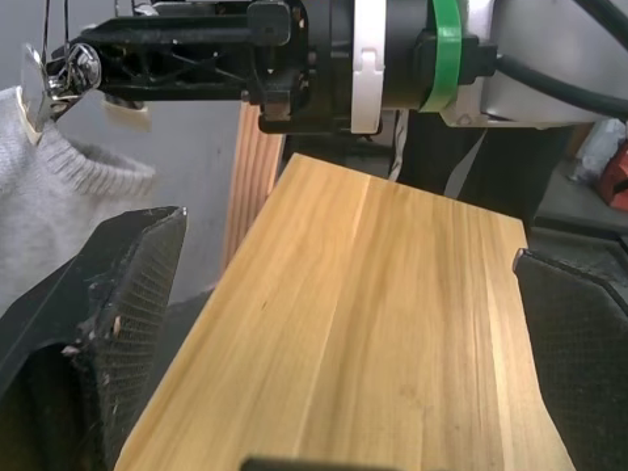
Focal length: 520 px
distance camera pixel (363, 252)
Report lengths in centimetres.
Answer: 48.9 cm
How far does the camera sit from pixel (375, 256) in centimetres?
Answer: 48.6 cm
Would you say pixel (269, 274) or pixel (214, 395) is farther from the camera?
Answer: Pixel (269, 274)
What's the length of the vector from pixel (331, 173) to pixel (269, 274) in centimetres?
Answer: 21.3 cm
Measure the straight-line distance from pixel (375, 256) to pixel (272, 371). Report lengths in centimetres.
Answer: 16.0 cm
Please give distance of pixel (363, 252) from pixel (144, 327). Report lengths in centimetres.
Answer: 41.8 cm
I want to know how far pixel (331, 173) is from the camera. Report lengths in centimetres.
Answer: 62.8 cm
